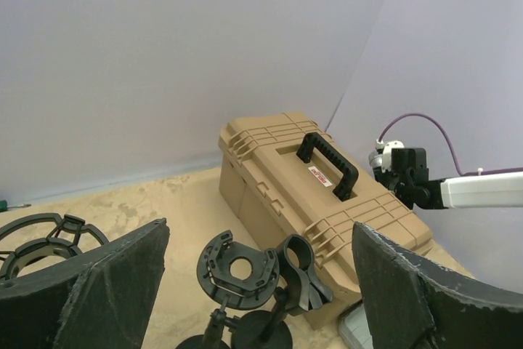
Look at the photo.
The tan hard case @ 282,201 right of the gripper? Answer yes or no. yes
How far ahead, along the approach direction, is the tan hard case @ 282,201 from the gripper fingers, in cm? That'd be 25.8 cm.
